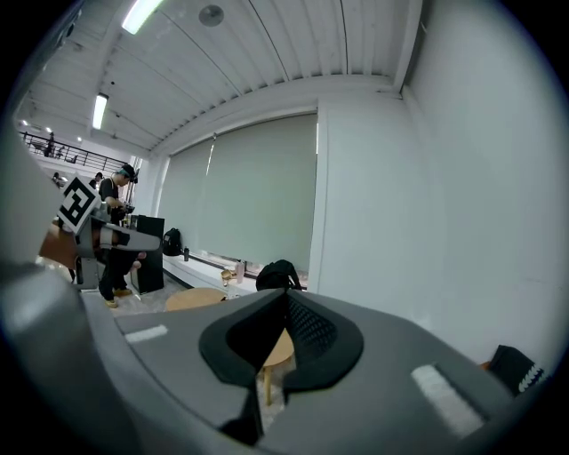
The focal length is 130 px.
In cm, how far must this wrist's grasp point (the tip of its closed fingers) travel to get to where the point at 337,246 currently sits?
104.0

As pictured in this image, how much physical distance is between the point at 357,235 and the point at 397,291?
1.964 feet

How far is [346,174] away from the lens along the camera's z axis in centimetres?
106.0

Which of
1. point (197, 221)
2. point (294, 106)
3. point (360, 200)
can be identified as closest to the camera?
point (360, 200)

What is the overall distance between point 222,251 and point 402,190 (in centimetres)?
208.2

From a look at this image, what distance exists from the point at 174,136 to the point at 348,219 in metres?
3.487

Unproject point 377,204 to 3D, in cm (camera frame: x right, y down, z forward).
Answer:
(73.0, -16.9, 96.7)

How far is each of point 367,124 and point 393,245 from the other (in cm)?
114.3

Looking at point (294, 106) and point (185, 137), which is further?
point (185, 137)

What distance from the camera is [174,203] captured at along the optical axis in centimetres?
215.5

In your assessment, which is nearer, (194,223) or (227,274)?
(227,274)

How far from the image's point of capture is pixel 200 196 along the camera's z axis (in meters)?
1.889

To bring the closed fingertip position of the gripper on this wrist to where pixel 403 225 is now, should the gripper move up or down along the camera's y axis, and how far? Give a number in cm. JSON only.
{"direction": "up", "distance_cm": 5.6}

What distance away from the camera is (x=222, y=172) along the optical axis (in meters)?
1.760

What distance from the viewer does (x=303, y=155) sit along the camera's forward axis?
1.401 metres

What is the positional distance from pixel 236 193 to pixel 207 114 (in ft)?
5.153

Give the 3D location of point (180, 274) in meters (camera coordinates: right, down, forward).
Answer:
(-1.657, 0.756, 1.703)

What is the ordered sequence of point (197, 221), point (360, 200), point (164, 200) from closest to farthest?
point (360, 200) → point (197, 221) → point (164, 200)

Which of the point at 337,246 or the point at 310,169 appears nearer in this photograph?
the point at 337,246

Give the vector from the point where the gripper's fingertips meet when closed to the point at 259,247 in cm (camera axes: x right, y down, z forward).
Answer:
(-31.7, 19.8, 140.5)

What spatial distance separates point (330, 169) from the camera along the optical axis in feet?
3.625

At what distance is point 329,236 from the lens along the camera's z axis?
107.9cm

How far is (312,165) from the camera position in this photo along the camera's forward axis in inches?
53.76

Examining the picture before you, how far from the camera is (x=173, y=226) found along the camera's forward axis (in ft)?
6.983

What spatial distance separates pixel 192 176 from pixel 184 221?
811mm

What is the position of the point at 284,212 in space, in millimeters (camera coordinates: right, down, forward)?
(-27, -138, 1436)

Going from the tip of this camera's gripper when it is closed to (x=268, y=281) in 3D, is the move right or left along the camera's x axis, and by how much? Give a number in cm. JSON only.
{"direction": "left", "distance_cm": 16.2}
